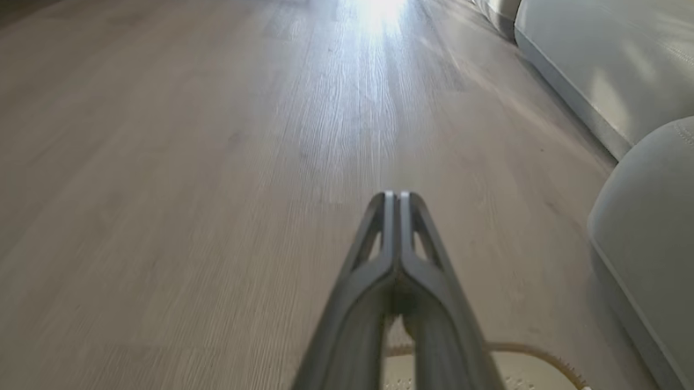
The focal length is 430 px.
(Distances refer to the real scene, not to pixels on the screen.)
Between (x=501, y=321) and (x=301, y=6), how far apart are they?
5.680 feet

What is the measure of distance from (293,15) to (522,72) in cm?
98.4

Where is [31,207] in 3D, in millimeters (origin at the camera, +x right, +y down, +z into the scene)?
(-544, 20, 825)

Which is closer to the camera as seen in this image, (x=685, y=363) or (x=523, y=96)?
(x=685, y=363)

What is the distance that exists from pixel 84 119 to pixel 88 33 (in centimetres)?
60.6

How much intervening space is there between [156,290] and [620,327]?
2.325ft

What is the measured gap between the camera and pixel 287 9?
191.1 centimetres

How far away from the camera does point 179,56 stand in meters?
1.396

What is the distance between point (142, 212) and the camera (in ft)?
2.710

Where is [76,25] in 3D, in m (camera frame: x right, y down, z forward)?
(-0.919, -0.581, 1.549)

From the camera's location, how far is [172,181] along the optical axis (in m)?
0.901

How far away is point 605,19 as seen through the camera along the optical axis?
1.042 m

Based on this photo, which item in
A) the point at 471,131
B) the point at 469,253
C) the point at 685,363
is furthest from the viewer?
the point at 471,131

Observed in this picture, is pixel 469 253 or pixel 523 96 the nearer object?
pixel 469 253

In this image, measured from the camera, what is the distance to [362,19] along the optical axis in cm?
187.4

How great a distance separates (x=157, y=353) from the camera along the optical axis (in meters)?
0.610

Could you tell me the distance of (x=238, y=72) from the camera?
132.9 centimetres

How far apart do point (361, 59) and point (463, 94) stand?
0.392m

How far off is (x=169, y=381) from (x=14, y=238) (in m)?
0.399

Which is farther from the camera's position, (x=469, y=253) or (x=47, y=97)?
(x=47, y=97)

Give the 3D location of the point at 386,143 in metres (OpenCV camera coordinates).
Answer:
(0.096, -0.126, 1.057)

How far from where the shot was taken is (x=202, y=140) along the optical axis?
1.028 meters

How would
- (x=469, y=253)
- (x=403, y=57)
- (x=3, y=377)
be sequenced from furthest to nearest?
(x=403, y=57)
(x=469, y=253)
(x=3, y=377)
